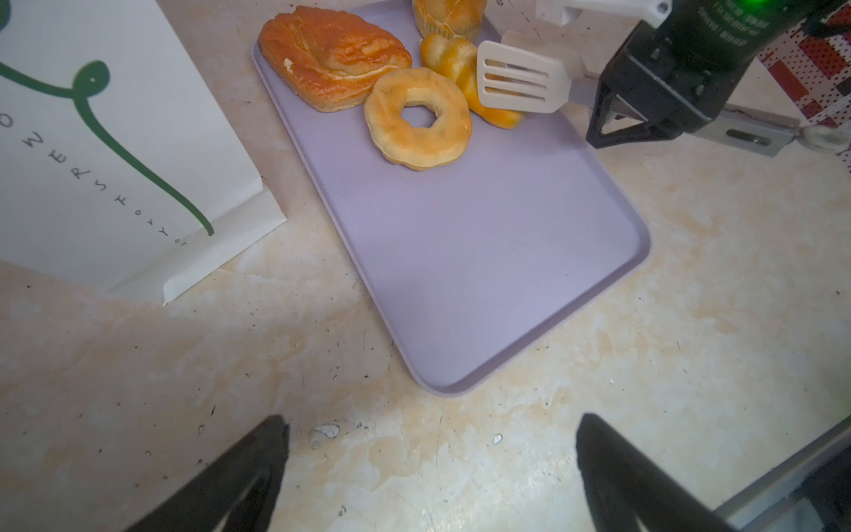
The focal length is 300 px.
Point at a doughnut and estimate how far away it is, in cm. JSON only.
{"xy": [421, 148], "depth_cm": 26.9}
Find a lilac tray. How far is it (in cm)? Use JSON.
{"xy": [486, 242], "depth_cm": 27.6}
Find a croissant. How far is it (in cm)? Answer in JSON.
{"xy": [447, 56], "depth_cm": 30.3}
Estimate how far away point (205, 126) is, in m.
0.151
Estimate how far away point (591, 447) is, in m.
0.084
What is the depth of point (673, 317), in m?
0.284
